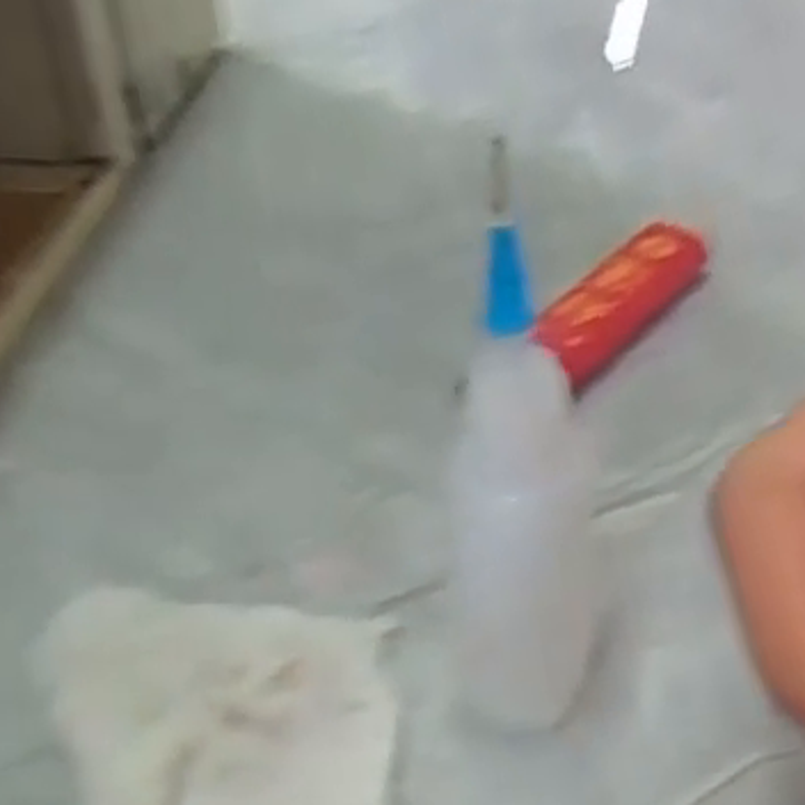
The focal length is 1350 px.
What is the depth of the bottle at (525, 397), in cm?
21.2
